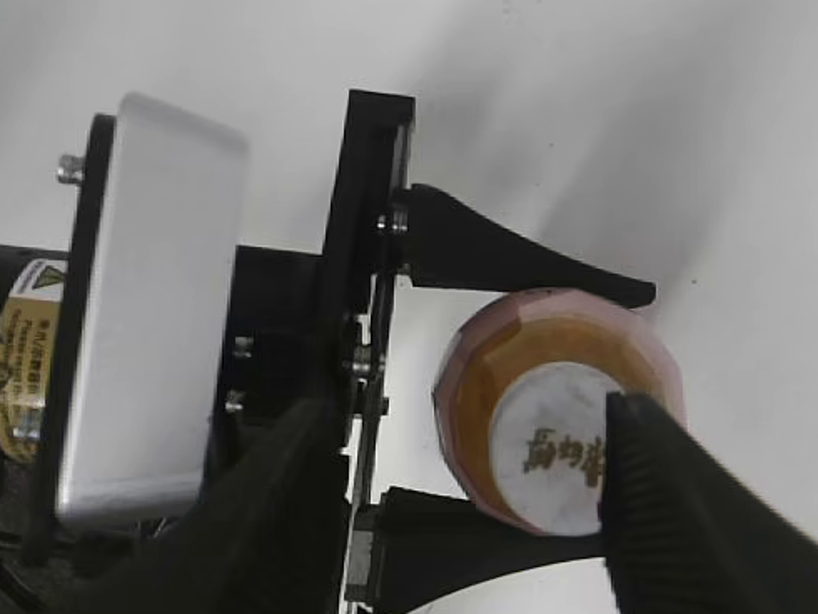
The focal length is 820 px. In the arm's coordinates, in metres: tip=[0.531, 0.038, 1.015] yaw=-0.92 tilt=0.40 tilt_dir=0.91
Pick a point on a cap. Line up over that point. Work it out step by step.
Cap: at (563, 454)
Where the gripper would land: (483, 423)
Error right in the picture ≈ 0.014 m
Error up in the picture ≈ -0.005 m
Picture right, in the arm's axes = (cos(yaw), sin(yaw)) = (cos(-0.92), sin(-0.92)) = (0.606, -0.796)
Picture up, in the arm's axes = (-sin(yaw), cos(yaw)) = (0.796, 0.606)
Move = error right * picture right + error up * picture up = 0.014 * (0.606, -0.796) + (-0.005) * (0.796, 0.606) = (0.005, -0.014) m
New position = tip + move = (0.531, 0.038) + (0.005, -0.014) = (0.536, 0.024) m
Distance to move = sqrt(0.005^2 + (-0.014)^2) = 0.015 m
Lined up before the move (within 0.02 m)? 0.015 < 0.02, so yes
